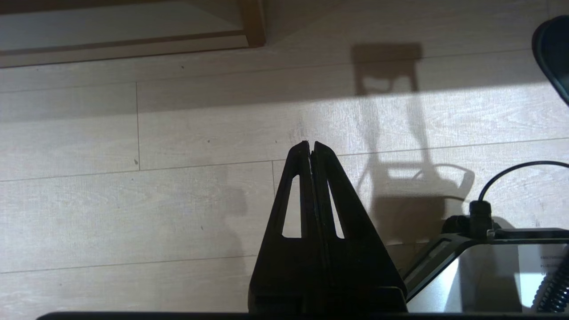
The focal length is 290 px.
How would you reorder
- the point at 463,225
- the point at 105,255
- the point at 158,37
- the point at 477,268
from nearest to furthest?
the point at 477,268 < the point at 463,225 < the point at 158,37 < the point at 105,255

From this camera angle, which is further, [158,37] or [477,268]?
[158,37]

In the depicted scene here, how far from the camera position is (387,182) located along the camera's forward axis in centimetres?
60.8

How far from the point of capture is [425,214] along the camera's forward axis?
604 mm

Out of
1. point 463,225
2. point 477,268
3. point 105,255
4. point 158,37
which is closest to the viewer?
point 477,268

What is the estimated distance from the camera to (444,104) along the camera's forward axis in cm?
61.3

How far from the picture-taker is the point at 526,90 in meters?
0.61

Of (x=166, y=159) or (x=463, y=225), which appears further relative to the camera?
(x=166, y=159)

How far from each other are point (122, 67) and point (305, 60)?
1.318 feet

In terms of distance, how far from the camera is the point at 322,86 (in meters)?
0.62

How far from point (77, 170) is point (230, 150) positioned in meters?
0.34

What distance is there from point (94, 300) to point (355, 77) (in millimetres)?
731

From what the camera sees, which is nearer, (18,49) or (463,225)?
(463,225)

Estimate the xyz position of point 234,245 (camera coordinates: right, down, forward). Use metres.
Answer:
(-0.109, 0.174, 0.607)

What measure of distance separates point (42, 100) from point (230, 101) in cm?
41.5

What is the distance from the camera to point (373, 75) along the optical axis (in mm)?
620

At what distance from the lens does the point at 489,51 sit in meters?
0.61

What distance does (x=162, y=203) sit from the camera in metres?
0.61

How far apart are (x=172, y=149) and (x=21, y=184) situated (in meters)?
0.34

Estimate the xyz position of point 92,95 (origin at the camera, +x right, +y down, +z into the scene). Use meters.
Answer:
(-0.426, -0.146, 0.629)

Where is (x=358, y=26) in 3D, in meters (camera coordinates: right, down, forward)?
(0.156, -0.293, 0.624)

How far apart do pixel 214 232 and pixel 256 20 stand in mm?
425

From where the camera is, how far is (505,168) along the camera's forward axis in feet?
1.98
